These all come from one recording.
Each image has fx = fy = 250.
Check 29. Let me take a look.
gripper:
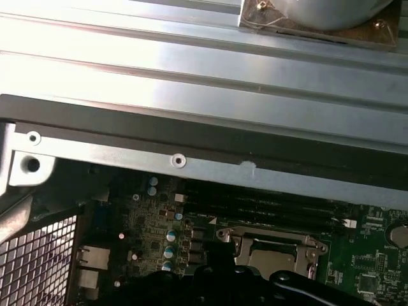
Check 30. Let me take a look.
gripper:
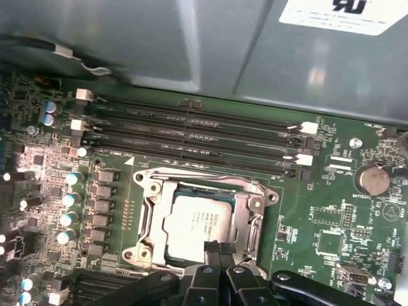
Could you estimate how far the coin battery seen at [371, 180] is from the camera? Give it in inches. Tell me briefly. Roughly 6.8 inches from the viewpoint.
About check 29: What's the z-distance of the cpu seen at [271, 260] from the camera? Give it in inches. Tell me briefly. Roughly 8.9 inches from the viewpoint.
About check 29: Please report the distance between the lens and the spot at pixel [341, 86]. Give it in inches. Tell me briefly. Roughly 10.3 inches from the viewpoint.
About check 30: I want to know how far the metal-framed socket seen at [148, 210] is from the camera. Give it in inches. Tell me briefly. 7.0 inches, roughly.
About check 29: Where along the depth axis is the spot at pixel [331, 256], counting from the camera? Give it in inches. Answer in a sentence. It's roughly 9.2 inches from the lens.
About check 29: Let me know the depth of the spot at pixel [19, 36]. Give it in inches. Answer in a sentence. I'd estimate 10.0 inches.
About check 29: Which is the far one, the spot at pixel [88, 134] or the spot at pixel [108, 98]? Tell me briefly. The spot at pixel [108, 98].
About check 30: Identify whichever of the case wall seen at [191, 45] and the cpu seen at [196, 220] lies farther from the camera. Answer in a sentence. My answer is the cpu.
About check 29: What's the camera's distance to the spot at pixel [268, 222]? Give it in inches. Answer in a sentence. I'd estimate 9.2 inches.
